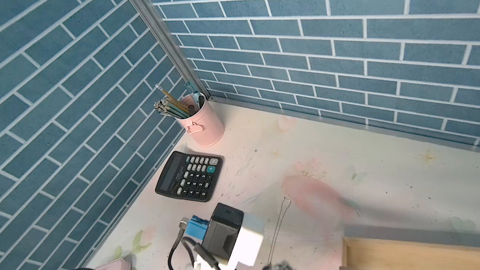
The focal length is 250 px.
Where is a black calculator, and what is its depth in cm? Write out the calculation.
Position in the image: (191, 172)
Edges: (160, 172), (216, 179)
Size in the image = sqrt((216 - 160)**2 + (179 - 172)**2) = 56 px
Actual size ~ 15.4 cm
Distance = focal length * actual size / size in the image = 250 * 15.4 / 56 = 68.8 cm
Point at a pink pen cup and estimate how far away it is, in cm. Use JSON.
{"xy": [203, 126], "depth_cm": 66.5}
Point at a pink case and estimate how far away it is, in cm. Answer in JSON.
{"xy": [117, 269], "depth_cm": 54.5}
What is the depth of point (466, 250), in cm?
38.8
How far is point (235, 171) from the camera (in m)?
0.643
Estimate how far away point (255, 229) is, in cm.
20.2
